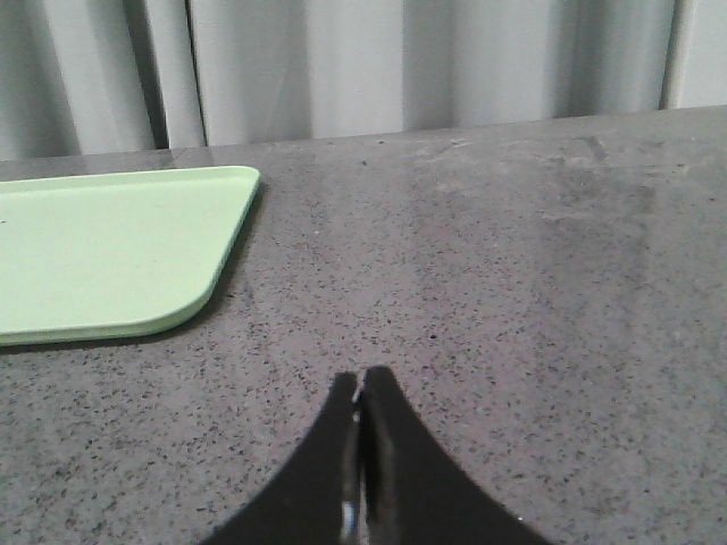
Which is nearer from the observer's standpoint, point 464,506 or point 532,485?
point 464,506

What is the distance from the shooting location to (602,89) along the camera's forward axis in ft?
2.12

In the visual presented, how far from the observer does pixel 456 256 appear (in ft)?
1.16

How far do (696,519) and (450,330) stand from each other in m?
0.13

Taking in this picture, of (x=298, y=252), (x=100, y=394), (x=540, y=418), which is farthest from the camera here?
(x=298, y=252)

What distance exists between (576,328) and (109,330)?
0.765ft

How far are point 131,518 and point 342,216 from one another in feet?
0.89

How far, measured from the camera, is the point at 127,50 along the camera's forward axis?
623 mm

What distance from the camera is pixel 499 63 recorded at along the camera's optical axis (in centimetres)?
62.7

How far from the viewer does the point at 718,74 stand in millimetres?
621

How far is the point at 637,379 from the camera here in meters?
0.24

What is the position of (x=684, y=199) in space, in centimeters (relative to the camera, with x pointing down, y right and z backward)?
(-4.4, 23.5, -40.9)

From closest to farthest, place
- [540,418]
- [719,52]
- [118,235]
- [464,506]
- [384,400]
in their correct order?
[464,506], [384,400], [540,418], [118,235], [719,52]

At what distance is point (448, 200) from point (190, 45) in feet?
1.18

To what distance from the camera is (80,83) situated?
24.71 inches

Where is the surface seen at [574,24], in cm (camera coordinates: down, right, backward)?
(-25.6, 23.3, -61.4)

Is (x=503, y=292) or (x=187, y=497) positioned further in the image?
(x=503, y=292)

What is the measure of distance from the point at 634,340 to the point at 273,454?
0.17 metres

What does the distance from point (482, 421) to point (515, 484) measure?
31 mm

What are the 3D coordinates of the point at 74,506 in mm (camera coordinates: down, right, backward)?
(88, -102, -201)

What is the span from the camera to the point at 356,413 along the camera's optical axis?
93 mm

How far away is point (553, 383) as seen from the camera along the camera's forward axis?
24.2 cm

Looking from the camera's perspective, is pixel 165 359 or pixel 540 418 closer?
pixel 540 418
